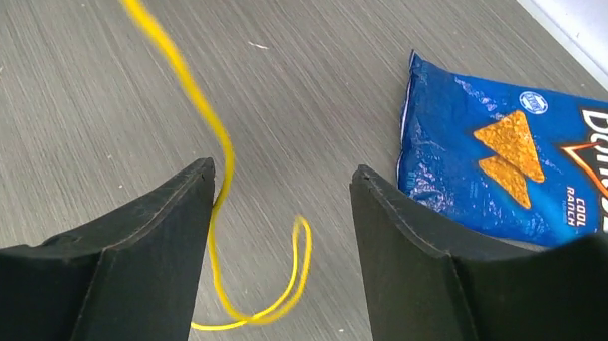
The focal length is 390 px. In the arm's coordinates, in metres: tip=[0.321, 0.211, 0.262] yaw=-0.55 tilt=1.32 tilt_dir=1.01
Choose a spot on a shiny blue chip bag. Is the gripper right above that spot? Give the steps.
Shiny blue chip bag: at (504, 158)
Going straight down, the gripper lands at: (270, 254)
Gap right in the image ~ 0.230 m
Gap up in the image ~ 0.090 m
Image right, in the arm's axes = (cos(yaw), sin(yaw)) = (cos(-0.55), sin(-0.55)) = (0.853, -0.523)
Image up, in the arm's axes = (-sin(yaw), cos(yaw)) = (0.523, 0.853)
Move = gap right * image right + gap up * image up = 0.230 * (0.853, -0.523) + 0.090 * (0.523, 0.853) = (0.243, -0.044) m
New position = tip + move = (0.321, 0.211) + (0.243, -0.044) = (0.564, 0.167) m
Distance to move = sqrt(0.243**2 + (-0.044)**2) = 0.247 m
Lined up (within 0.02 m)? 0.247 >= 0.02, so no
